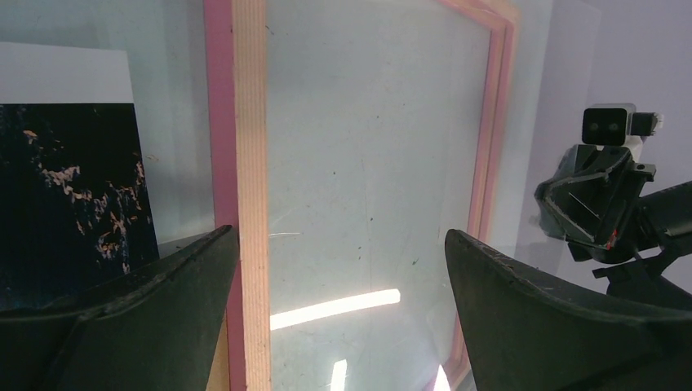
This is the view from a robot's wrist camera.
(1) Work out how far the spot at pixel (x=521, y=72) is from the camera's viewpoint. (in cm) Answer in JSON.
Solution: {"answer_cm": 45.7}
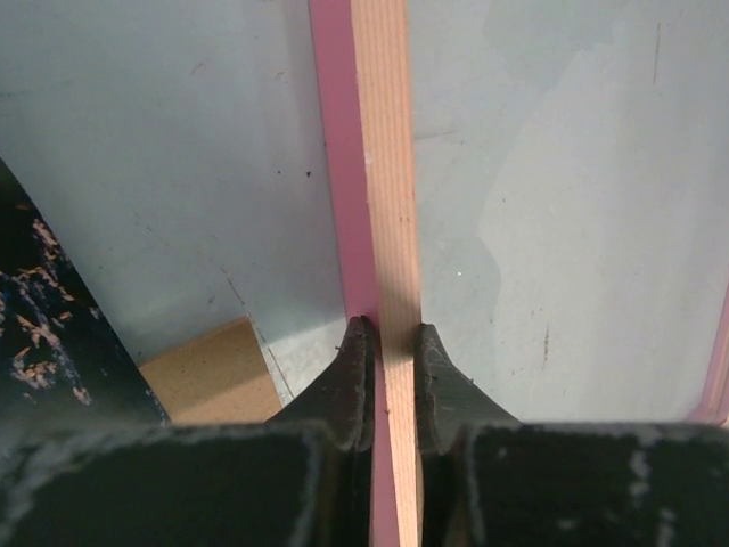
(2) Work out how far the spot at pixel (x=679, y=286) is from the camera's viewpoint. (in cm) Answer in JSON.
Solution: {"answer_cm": 28.4}
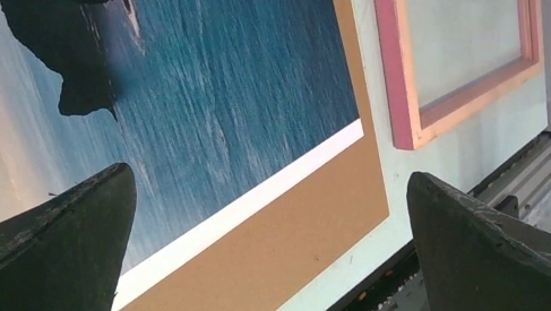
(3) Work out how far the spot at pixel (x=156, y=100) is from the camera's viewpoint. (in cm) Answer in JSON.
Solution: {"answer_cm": 27.2}
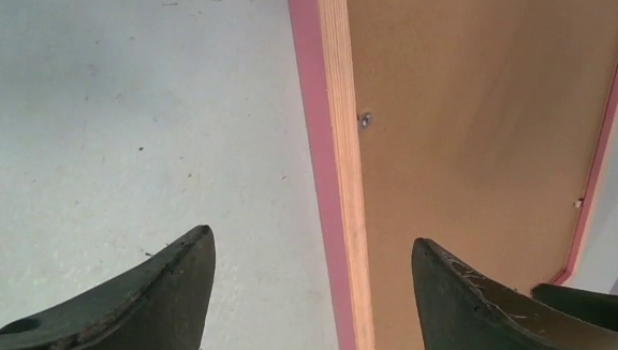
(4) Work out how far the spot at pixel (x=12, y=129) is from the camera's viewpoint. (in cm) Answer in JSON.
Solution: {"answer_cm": 15.0}
